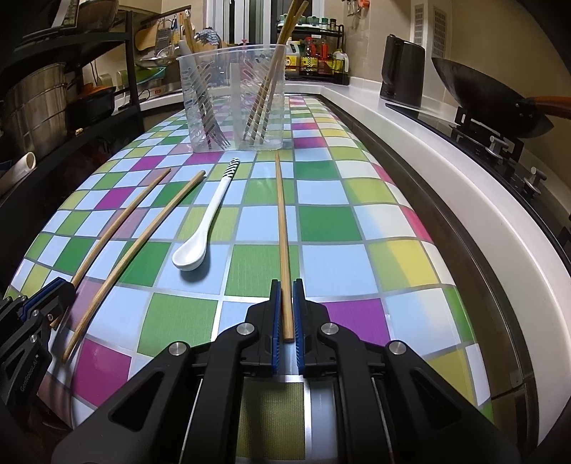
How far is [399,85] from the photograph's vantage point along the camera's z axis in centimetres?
51.9

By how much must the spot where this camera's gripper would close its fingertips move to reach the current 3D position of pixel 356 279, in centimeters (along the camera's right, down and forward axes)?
(4.6, -0.6, 0.9)

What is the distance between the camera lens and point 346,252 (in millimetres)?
156

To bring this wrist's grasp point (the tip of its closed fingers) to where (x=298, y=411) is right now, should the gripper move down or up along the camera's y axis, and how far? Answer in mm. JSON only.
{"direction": "down", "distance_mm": 49}

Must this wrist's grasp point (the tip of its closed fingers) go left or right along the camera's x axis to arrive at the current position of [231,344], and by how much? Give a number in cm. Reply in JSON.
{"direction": "left", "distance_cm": 2.1}

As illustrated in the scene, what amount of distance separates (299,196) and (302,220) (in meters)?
0.036

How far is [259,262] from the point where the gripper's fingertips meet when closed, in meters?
0.033

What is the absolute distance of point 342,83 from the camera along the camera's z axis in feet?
3.139

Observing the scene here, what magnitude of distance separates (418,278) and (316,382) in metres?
0.099

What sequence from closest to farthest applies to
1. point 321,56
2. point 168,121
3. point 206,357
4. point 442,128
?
point 206,357
point 442,128
point 168,121
point 321,56

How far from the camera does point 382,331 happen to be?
0.109m

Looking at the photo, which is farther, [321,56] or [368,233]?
[321,56]

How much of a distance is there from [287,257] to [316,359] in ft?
0.291

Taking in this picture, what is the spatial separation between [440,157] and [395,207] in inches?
3.29

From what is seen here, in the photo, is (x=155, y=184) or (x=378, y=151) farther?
(x=378, y=151)

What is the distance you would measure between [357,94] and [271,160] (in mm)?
519

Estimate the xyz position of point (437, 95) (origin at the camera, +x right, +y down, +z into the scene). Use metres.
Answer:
(0.707, -0.644, 0.678)

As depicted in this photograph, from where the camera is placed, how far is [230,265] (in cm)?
14.7

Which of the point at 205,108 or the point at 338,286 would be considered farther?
the point at 205,108

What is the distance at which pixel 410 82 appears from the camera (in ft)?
1.644

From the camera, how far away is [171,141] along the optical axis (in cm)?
34.7

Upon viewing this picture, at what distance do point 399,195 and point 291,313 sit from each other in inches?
6.94

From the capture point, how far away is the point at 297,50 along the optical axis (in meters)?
0.911

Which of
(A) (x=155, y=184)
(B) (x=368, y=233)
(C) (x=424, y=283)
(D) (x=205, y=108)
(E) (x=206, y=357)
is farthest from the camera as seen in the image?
(D) (x=205, y=108)

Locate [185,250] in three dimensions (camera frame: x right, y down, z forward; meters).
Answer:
(-0.069, 0.011, 0.141)

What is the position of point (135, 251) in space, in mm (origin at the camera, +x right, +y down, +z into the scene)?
(-123, 14, 150)

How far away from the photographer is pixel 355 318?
118 mm
